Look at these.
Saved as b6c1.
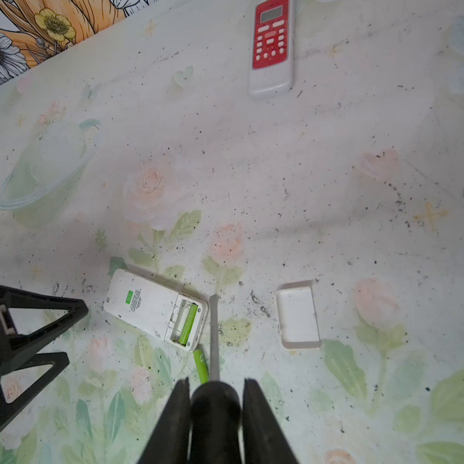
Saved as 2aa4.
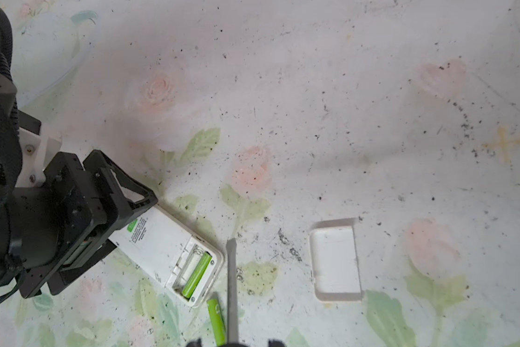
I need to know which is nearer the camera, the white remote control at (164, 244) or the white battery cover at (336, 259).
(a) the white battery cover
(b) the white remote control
(a) the white battery cover
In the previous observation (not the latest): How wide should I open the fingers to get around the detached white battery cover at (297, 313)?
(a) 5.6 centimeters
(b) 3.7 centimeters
(b) 3.7 centimeters
